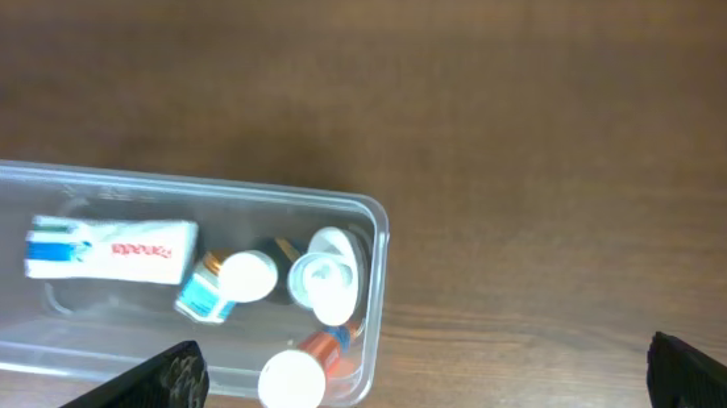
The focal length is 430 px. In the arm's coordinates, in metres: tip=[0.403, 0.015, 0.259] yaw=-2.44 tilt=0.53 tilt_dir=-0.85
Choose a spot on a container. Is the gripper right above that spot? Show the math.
Container: at (78, 328)
Going straight down, the gripper lands at: (414, 282)
Error right in the picture ≈ -0.294 m
Error up in the picture ≈ -0.044 m
Picture right, in the arm's axes = (cos(yaw), sin(yaw)) = (cos(-2.44), sin(-2.44)) = (-0.764, -0.645)
Picture up, in the arm's axes = (-sin(yaw), cos(yaw)) = (0.645, -0.764)
Move = error right × picture right + error up × picture up = -0.294 × (-0.764, -0.645) + (-0.044) × (0.645, -0.764) = (0.196, 0.223) m
New position = tip + move = (0.403, 0.015) + (0.196, 0.223) = (0.599, 0.238) m
Distance to move = √(0.196² + 0.223²) = 0.297 m
Lined up (within 0.02 m)? 0.297 ≥ 0.02, so no
